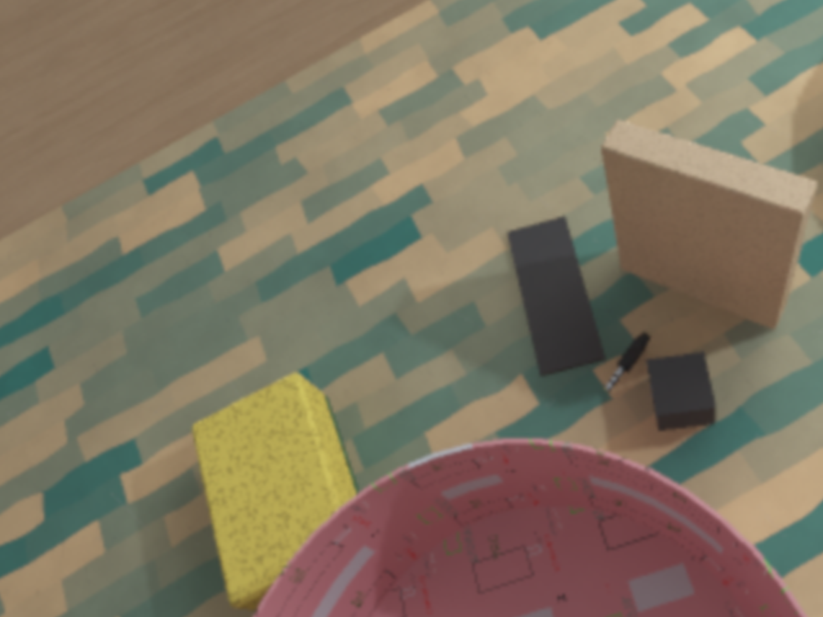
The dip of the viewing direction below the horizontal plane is 60°.
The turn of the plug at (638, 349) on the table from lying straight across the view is 48°.
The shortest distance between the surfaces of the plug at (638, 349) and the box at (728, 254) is 1 in.
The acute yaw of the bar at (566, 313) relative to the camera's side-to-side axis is 82°.
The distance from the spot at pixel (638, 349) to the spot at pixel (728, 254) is 3 in.
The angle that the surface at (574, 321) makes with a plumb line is 90°.
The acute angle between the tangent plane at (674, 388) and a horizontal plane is 0°.
